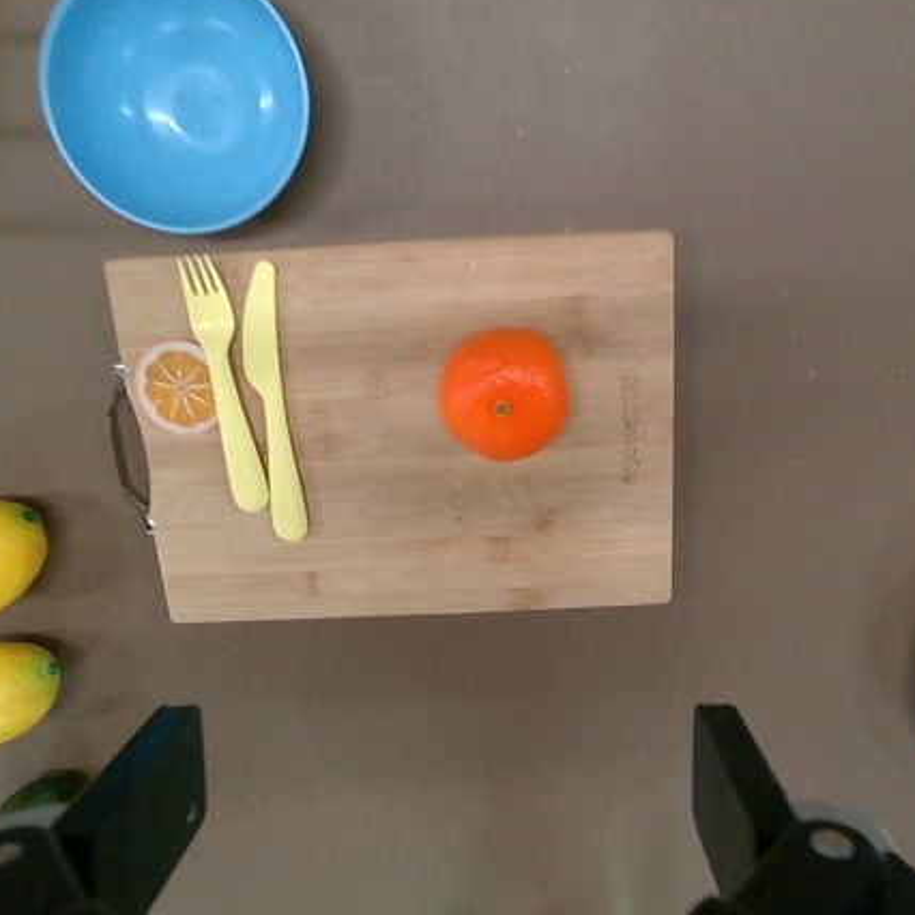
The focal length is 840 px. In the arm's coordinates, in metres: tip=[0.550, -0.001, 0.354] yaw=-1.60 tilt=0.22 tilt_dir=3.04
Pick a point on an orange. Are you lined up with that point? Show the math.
Orange: at (503, 387)
Spot straight below the gripper: (491, 356)
Offset right in the image ~ 0.006 m
Offset up in the image ~ -0.015 m
Image right, in the arm's axes = (cos(yaw), sin(yaw)) = (cos(-1.60), sin(-1.60)) = (-0.029, -1.000)
Image up, in the arm's axes = (-sin(yaw), cos(yaw)) = (1.000, -0.029)
Move = offset right * image right + offset up * image up = 0.006 * (-0.029, -1.000) + (-0.015) * (1.000, -0.029) = (-0.015, -0.006) m
New position = tip + move = (0.550, -0.001) + (-0.015, -0.006) = (0.535, -0.007) m
Length of the move = sqrt((-0.015)**2 + (-0.006)**2) = 0.016 m
Lined up (within 0.02 m)? 0.016 < 0.02, so yes
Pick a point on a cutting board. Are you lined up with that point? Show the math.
Cutting board: at (426, 527)
Spot straight below the gripper: (491, 356)
Offset right in the image ~ -0.044 m
Offset up in the image ~ -0.123 m
Image right, in the arm's axes = (cos(yaw), sin(yaw)) = (cos(-1.60), sin(-1.60)) = (-0.029, -1.000)
Image up, in the arm's axes = (-sin(yaw), cos(yaw)) = (1.000, -0.029)
Move = offset right * image right + offset up * image up = -0.044 * (-0.029, -1.000) + (-0.123) * (1.000, -0.029) = (-0.122, 0.048) m
New position = tip + move = (0.550, -0.001) + (-0.122, 0.048) = (0.428, 0.047) m
Length of the move = sqrt((-0.122)**2 + 0.048**2) = 0.131 m
Lined up (within 0.02 m)? 0.131 >= 0.02, so no
